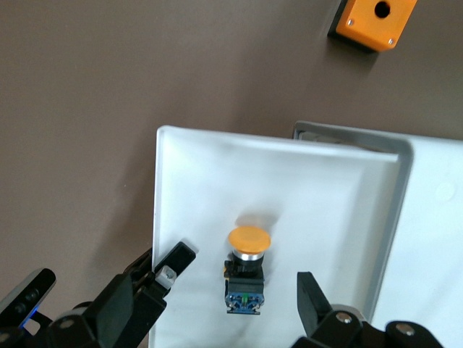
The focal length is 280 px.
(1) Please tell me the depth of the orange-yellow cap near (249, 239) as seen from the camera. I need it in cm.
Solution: 23.5
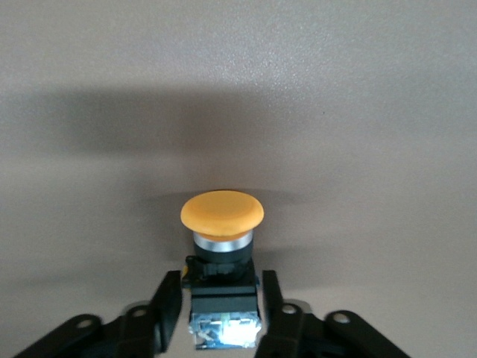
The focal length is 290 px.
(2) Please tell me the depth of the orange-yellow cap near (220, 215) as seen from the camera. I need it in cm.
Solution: 12.3
